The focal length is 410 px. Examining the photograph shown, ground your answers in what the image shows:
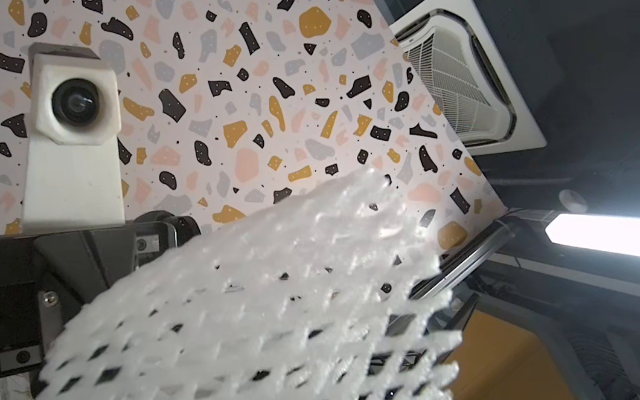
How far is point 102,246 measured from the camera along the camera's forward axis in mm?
166

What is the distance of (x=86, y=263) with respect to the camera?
15.7 cm

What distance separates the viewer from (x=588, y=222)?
0.744 metres

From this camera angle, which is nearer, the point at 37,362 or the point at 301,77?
the point at 37,362

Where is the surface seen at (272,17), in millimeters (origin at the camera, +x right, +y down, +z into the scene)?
(-100, -322, 800)

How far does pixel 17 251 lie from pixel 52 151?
43 millimetres

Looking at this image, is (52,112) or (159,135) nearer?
(52,112)

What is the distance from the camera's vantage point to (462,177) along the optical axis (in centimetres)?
94.3

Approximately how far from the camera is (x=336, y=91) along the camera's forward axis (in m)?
0.855

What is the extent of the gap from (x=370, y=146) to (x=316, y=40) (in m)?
0.223

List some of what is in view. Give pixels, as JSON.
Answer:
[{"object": "close foam net", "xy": [224, 361]}]

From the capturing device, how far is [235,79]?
774mm

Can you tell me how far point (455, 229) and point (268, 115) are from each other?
0.453 meters

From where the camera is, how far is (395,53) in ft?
2.950

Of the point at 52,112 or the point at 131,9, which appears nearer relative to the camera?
the point at 52,112

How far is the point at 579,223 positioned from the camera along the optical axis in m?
0.755

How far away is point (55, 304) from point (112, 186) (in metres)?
0.059

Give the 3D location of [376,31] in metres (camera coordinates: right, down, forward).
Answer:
(0.099, -0.310, 0.883)
